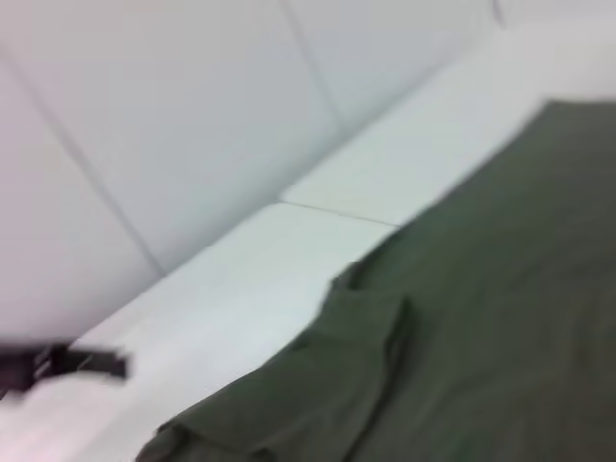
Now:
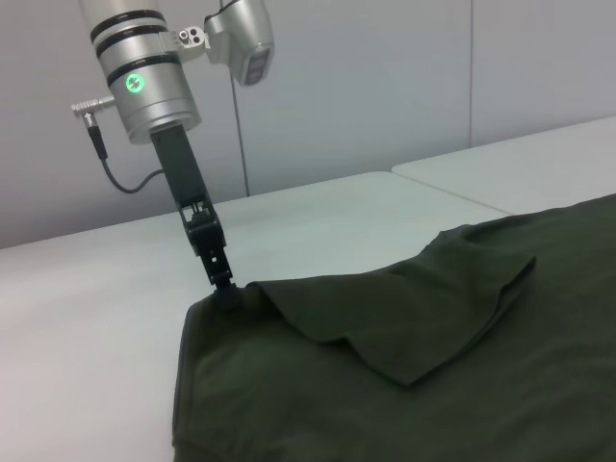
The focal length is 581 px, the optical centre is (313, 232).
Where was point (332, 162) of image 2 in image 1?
[225, 211]
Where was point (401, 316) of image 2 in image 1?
[308, 401]
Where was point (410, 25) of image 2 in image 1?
[246, 60]
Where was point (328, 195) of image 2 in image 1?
[229, 256]
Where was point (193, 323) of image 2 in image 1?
out of view
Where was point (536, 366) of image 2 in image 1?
[425, 422]
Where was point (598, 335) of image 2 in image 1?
[472, 365]
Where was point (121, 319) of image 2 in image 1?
out of view
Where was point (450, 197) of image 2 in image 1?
[337, 222]
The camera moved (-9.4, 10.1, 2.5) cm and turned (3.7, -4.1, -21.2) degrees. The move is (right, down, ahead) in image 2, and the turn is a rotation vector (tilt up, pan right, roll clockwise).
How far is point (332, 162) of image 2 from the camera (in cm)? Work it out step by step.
In image 1: (225, 211)
Lens distortion: small
With the camera's turn undone = (225, 211) rotated by (-3.7, 4.1, 21.2) degrees = (273, 225)
Disparity in y = 225 - 162 = 63 px
Pixels from centre = 225 - 232 = -7 px
Depth = (focal length · move down - pixels from centre · move ahead) / disparity = (581 · 10.1 - (-7) · 2.5) / 63 = (5868.1 - (-17.5)) / 63 = 5885.6 / 63 = 93.4 cm
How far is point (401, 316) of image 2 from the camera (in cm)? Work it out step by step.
In image 1: (308, 401)
Lens distortion: small
With the camera's turn undone = (308, 401) rotated by (-3.7, 4.1, 21.2) degrees = (280, 435)
Disparity in x = 280 - 401 = -121 px
Pixels from centre = 280 - 313 = -33 px
Depth = (focal length · move right - pixels from centre · move ahead) / disparity = (581 · (-9.4) - (-33) · 2.5) / (-121) = (-5461.4 - (-82.5)) / (-121) = -5378.9 / (-121) = 44.5 cm
